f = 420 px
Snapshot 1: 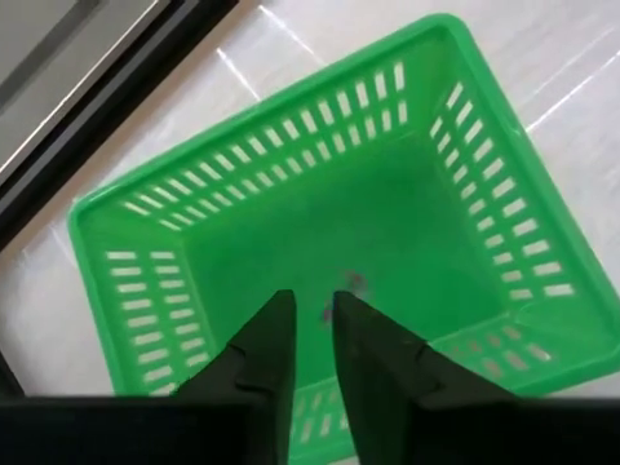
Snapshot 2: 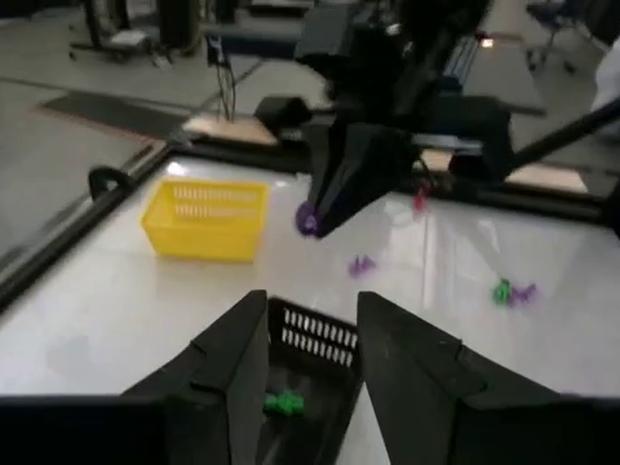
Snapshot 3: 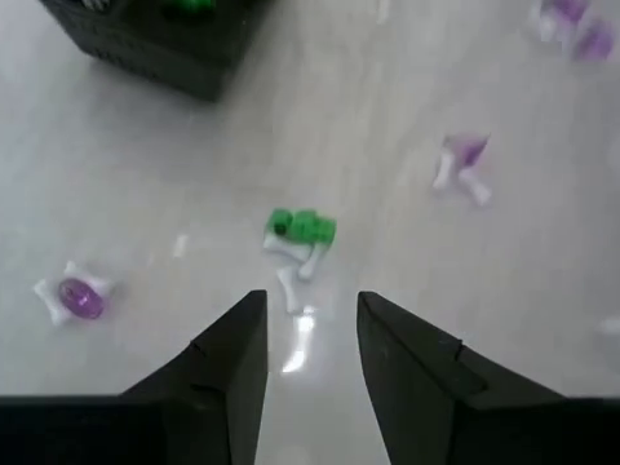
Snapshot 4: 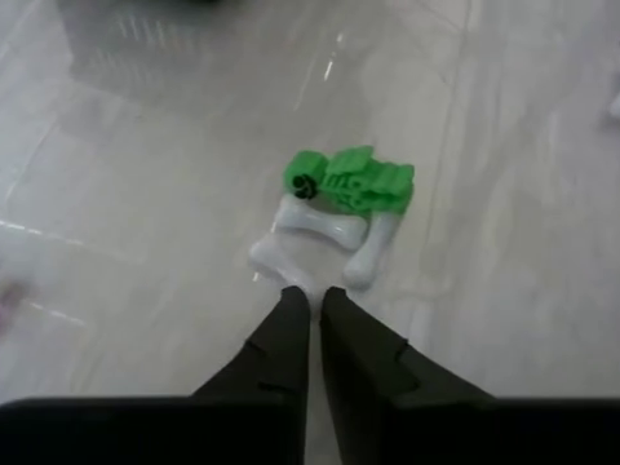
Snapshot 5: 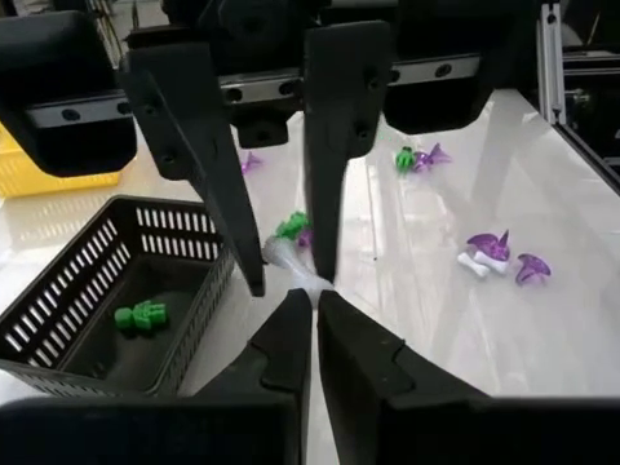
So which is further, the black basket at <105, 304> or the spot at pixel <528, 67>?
The spot at pixel <528, 67> is farther.
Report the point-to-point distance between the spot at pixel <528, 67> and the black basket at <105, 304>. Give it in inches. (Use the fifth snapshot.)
Somewhere around 22.8 in.
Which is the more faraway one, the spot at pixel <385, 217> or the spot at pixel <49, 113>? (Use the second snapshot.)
The spot at pixel <49, 113> is further away.
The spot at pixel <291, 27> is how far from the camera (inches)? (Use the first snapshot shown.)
Roughly 8.1 in from the viewpoint.
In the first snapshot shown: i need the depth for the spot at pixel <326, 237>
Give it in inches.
That's 7.4 in.
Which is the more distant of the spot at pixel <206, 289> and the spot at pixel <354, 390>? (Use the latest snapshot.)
The spot at pixel <206, 289>, it's more distant.
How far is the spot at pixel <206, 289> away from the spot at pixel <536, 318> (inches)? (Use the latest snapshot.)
They're about 8.6 in apart.
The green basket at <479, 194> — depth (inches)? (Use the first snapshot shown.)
It's 6.1 in away.
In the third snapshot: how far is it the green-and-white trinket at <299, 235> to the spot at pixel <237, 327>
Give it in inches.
Roughly 5.3 in in a straight line.
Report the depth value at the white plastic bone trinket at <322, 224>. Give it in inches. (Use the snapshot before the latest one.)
Depth: 4.4 in.
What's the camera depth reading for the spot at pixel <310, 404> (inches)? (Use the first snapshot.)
Roughly 6.4 in.
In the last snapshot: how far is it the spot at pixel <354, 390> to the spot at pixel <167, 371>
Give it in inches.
approx 6.5 in
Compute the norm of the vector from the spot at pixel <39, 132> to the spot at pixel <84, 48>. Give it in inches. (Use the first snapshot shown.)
Best guess: 51.6 in.
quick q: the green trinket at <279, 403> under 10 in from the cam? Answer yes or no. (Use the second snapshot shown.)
no
